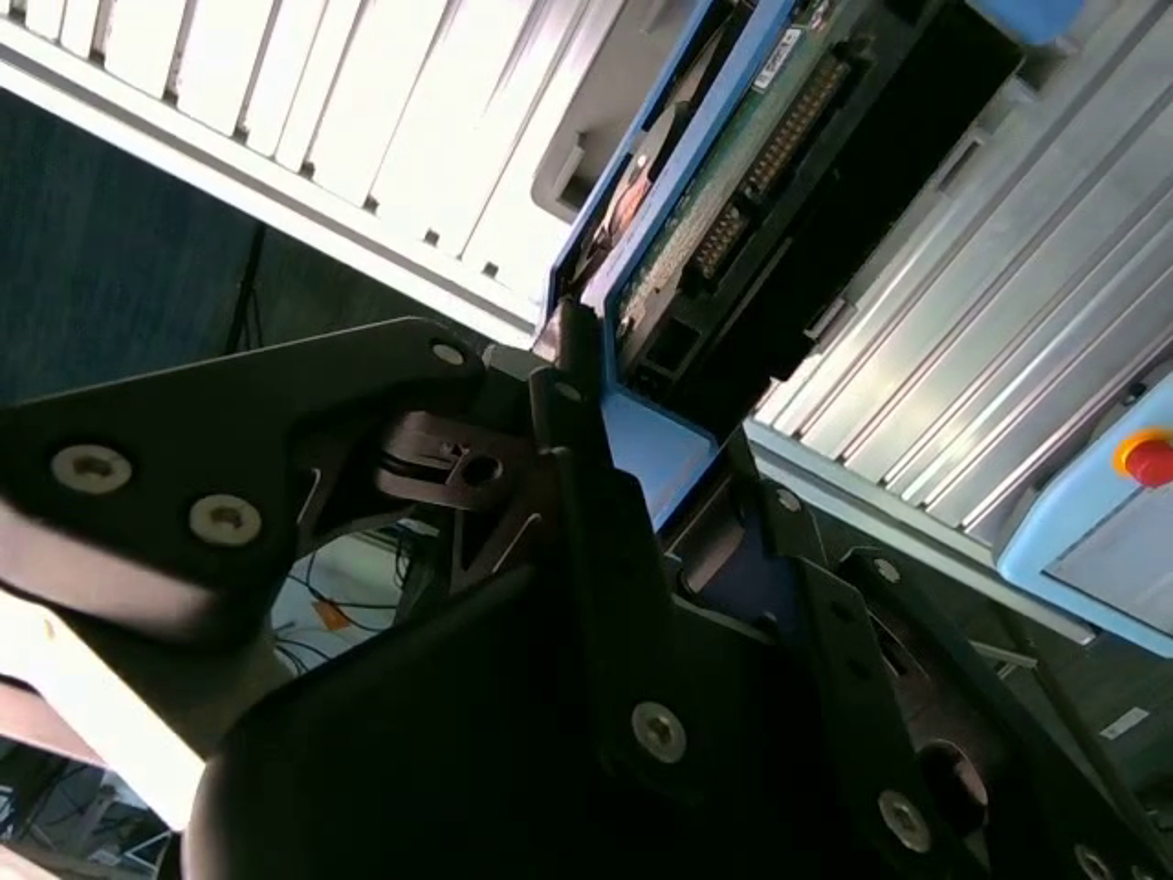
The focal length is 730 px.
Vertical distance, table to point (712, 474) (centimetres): 31.7
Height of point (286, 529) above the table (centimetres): 37.8
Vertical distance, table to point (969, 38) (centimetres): 31.2
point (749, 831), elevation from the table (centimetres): 39.6
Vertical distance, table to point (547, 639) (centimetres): 37.9
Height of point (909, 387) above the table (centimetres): 0.0
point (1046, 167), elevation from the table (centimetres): 0.0
